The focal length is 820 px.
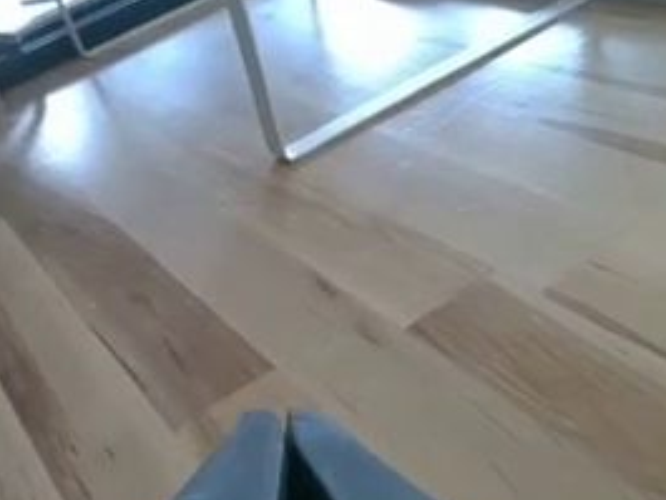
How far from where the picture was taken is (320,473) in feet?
0.27

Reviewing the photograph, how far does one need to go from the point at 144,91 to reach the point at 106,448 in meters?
0.34

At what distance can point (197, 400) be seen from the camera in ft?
0.95

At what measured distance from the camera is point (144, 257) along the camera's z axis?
0.38m

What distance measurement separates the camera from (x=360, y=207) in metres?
0.38

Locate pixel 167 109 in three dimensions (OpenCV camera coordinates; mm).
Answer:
(-109, -91, 528)

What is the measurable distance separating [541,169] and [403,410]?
0.487 ft

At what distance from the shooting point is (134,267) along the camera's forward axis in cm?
37.4

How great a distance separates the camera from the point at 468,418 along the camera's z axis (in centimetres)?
25.9

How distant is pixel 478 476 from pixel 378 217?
0.15m

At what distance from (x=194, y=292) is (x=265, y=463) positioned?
0.878 ft

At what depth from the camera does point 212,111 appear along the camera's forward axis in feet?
1.66

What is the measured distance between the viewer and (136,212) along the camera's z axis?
0.42 meters

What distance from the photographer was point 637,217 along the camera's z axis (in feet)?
1.07

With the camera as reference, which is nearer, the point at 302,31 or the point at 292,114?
the point at 292,114

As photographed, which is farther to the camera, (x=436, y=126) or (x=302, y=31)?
(x=302, y=31)

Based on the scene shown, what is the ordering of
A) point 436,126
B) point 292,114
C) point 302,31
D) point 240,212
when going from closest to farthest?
point 240,212 → point 436,126 → point 292,114 → point 302,31

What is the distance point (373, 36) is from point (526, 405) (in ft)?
1.12

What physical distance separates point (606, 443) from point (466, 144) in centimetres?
19.2

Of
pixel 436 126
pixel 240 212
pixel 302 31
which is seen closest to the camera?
pixel 240 212

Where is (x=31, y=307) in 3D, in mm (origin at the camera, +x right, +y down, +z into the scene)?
(-140, 27, 363)

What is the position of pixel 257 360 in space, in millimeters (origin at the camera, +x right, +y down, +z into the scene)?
(-29, 41, 301)

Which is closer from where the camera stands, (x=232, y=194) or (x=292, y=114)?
(x=232, y=194)
